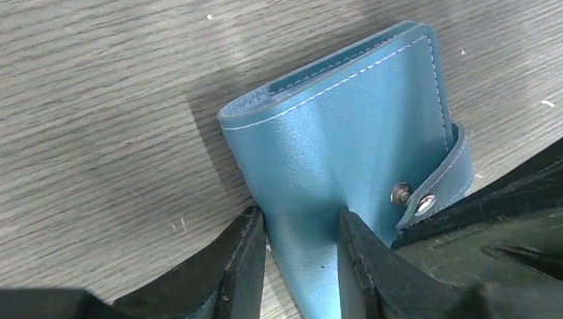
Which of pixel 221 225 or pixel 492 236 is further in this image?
pixel 221 225

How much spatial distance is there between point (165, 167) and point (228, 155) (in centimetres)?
2.0

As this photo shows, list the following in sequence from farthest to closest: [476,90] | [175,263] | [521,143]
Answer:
[521,143] > [476,90] > [175,263]

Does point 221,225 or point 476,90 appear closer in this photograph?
point 221,225

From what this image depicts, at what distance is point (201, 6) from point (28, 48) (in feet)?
0.148

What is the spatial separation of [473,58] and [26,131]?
15.5cm

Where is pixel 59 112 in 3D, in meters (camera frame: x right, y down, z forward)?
(-0.058, -0.012, 0.121)

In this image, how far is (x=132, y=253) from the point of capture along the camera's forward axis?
139 mm

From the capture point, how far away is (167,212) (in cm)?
14.0

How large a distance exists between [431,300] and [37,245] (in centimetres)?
10.7

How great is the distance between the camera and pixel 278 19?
13.8 cm

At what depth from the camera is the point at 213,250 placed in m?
0.106

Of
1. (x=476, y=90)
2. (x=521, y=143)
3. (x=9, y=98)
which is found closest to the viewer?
(x=9, y=98)

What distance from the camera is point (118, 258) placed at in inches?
5.41

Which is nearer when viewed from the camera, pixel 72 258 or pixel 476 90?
pixel 72 258

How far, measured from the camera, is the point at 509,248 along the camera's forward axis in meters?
0.121

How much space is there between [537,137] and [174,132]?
165 mm

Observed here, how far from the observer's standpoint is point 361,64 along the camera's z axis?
133mm

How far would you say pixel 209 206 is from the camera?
5.70 inches

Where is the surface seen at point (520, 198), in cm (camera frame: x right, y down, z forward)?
(6.1, 1.0, 11.2)

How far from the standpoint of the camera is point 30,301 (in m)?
0.035

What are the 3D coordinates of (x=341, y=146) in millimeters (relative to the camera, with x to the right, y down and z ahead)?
(18, -4, 137)

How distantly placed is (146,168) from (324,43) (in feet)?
0.223
